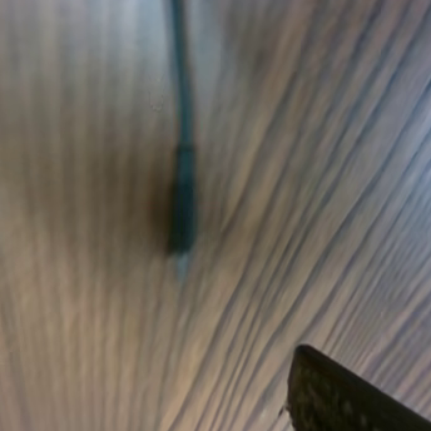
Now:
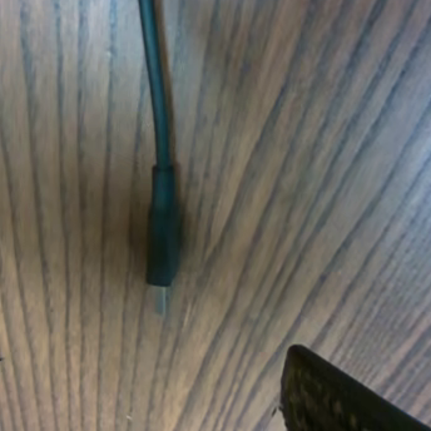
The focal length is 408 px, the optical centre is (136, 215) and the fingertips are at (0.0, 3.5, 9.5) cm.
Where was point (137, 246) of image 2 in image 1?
[159, 220]
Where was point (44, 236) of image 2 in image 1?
[74, 211]
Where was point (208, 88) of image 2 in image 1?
[226, 77]
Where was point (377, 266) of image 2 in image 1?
[377, 241]
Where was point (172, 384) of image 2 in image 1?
[186, 351]
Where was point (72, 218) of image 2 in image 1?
[99, 195]
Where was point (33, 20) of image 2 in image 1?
[71, 15]
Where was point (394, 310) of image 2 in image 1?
[391, 282]
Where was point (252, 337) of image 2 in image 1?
[261, 307]
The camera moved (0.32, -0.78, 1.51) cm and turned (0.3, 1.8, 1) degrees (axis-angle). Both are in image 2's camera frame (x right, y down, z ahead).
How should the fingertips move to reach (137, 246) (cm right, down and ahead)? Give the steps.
Same point in image 1: (159, 220)
Lens distortion: small
With the camera's turn undone = (159, 220) rotated by (-0.3, -1.8, -1) degrees = (146, 222)
Disparity in y = 222 - 246 = -24 px
Pixels from centre = 222 - 215 = 7 px
Depth = (focal length · move down - pixels from centre · move ahead) / disparity = (408 · (-0.78) - 7 · 1.51) / (-24) = (-318.24 - 10.57) / (-24) = -328.81 / (-24) = 13.7 cm
Right of the camera = (x - centre x) · depth / focal length = (137 - 136) · 13.7 / 408 = 0.0 cm
Down from the camera = (y - centre y) · depth / focal length = (246 - 215) · 13.7 / 408 = 1.0 cm
From the fingertips = (right, down, depth) - fingertips = (0.0, 1.0, 13.7) - (0.0, 3.5, 9.5) = (0.0, -2.5, 4.2) cm
Would the fingertips close on that exact spot? no
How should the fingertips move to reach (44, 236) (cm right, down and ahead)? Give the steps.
Same point in image 1: (74, 211)
Lens distortion: small
With the camera's turn undone = (74, 211) rotated by (-0.3, -1.8, -1) degrees = (61, 214)
Disparity in y = 214 - 236 = -22 px
Pixels from centre = 214 - 215 = -1 px
Depth = (focal length · move down - pixels from centre · move ahead) / disparity = (408 · (-0.78) - (-1) · 1.51) / (-22) = (-318.24 - (-1.51)) / (-22) = -316.73 / (-22) = 14.4 cm
Right of the camera = (x - centre x) · depth / focal length = (44 - 136) · 14.4 / 408 = -3.2 cm
Down from the camera = (y - centre y) · depth / focal length = (236 - 215) · 14.4 / 408 = 0.7 cm
From the fingertips = (right, down, depth) - fingertips = (-3.2, 0.7, 14.4) - (0.0, 3.5, 9.5) = (-3.2, -2.8, 4.9) cm
Would the fingertips close on that exact spot? no
